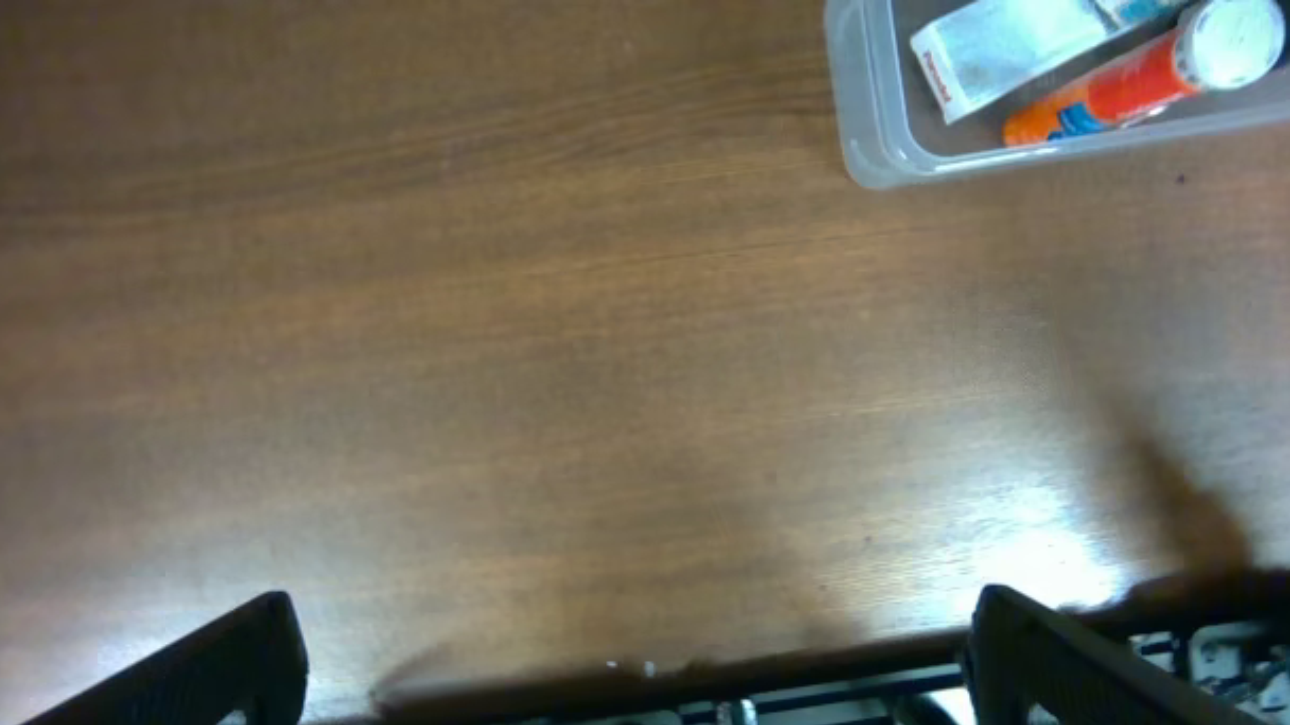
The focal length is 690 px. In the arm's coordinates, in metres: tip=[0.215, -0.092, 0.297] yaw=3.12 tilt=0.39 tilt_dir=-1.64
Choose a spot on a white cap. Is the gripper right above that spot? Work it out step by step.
White cap: at (1231, 39)
Spot straight below the gripper: (629, 404)
Gap right in the image ~ 0.225 m
Gap up in the image ~ 0.154 m
Image right, in the arm's axes = (cos(yaw), sin(yaw)) = (cos(3.12), sin(3.12)) = (-1.000, 0.022)
Image up, in the arm's axes = (-sin(yaw), cos(yaw)) = (-0.022, -1.000)
Move = gap right * image right + gap up * image up = 0.225 * (-1.000, 0.022) + 0.154 * (-0.022, -1.000) = (-0.228, -0.149) m
Target = tip + move = (0.215, -0.092) + (-0.228, -0.149) = (-0.013, -0.241) m
Distance to move = sqrt((-0.228)**2 + (-0.149)**2) = 0.272 m
Lined up (within 0.02 m)? 0.272 >= 0.02, so no
